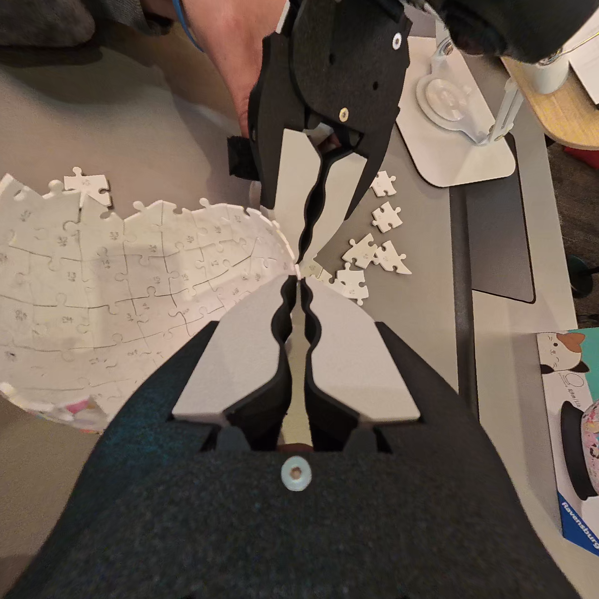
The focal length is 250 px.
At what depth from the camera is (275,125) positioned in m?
0.124

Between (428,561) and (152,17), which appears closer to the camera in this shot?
(428,561)

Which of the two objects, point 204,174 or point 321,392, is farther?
point 204,174

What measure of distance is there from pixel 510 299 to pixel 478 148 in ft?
0.661

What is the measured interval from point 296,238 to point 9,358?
0.144 m

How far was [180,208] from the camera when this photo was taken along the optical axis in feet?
0.689

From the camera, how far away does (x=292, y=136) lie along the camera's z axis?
131 millimetres

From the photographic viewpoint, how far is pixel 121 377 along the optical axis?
0.449 feet

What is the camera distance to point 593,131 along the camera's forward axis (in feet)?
0.551

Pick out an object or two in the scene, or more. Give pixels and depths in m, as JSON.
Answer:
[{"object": "half-built puzzle ball", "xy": [97, 291], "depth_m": 0.142}]

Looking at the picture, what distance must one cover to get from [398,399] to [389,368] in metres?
0.011

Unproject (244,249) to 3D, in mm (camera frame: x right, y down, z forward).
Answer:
(-36, -32, 164)

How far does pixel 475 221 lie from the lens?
300 millimetres

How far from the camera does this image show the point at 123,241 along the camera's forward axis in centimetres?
14.9

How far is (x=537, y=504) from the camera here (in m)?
0.233

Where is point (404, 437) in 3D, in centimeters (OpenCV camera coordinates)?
(2.5, 3.3, 5.9)

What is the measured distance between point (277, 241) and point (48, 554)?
133 millimetres

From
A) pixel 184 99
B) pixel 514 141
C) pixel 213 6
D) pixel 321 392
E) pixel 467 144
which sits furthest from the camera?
pixel 514 141
